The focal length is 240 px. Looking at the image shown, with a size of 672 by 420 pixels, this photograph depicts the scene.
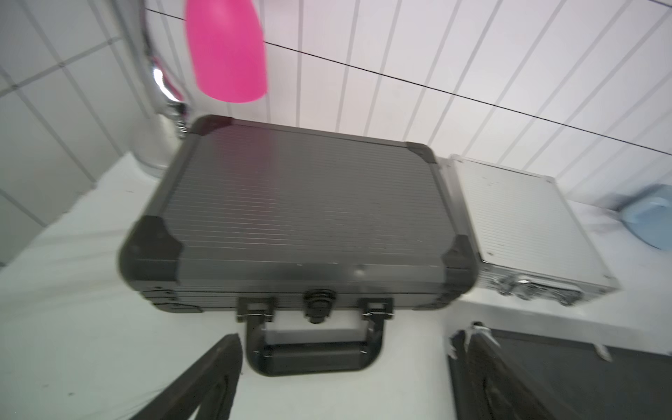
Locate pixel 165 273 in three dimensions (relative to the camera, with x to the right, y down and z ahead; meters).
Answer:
(-0.142, 0.047, 0.186)

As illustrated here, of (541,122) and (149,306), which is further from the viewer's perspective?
(541,122)

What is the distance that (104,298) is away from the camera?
0.24 meters

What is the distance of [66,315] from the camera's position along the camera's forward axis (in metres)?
0.23

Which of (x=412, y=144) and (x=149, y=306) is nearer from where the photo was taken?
(x=149, y=306)

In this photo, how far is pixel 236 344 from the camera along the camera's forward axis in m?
0.09

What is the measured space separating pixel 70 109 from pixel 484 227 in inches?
22.43

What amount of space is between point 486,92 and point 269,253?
0.42 metres

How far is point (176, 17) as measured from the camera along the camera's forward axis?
1.199 feet

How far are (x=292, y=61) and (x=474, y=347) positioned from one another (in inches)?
17.15

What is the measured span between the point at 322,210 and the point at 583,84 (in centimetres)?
45.8

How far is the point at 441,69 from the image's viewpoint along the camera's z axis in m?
0.38

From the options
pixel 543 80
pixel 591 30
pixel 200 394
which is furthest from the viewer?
pixel 543 80

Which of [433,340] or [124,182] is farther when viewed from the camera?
[124,182]

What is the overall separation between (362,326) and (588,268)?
31.5 centimetres

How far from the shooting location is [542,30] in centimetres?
32.9

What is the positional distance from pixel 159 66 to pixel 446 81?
419mm

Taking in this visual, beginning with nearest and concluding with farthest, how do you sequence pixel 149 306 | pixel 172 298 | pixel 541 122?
pixel 172 298
pixel 149 306
pixel 541 122

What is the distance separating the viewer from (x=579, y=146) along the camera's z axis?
0.44 metres

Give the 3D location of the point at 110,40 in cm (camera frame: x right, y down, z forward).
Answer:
(-34.3, -23.4, 34.6)

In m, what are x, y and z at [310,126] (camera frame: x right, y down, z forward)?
(-0.065, -0.158, 0.473)

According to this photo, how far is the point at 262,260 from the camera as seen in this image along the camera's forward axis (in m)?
0.20

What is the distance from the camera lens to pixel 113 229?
281 mm
